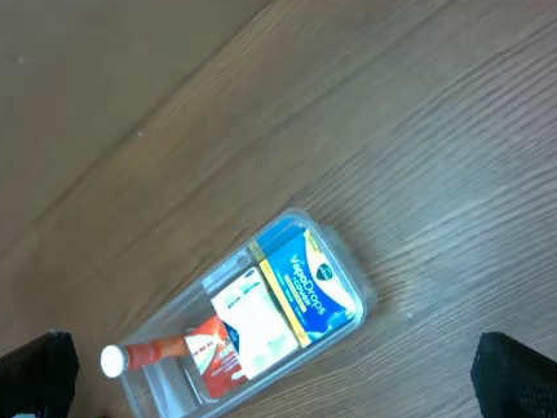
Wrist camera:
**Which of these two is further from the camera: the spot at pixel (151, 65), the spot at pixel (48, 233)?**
the spot at pixel (48, 233)

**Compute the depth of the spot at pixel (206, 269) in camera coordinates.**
59.2cm

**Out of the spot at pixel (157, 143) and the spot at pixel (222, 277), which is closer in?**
the spot at pixel (222, 277)

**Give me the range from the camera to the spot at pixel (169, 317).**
53.9cm

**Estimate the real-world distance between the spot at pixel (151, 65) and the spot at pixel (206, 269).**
30.1cm

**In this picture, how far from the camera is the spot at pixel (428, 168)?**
46.6cm

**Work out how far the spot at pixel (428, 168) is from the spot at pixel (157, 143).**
41.1cm

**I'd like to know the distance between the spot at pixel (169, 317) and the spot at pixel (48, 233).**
37.7cm

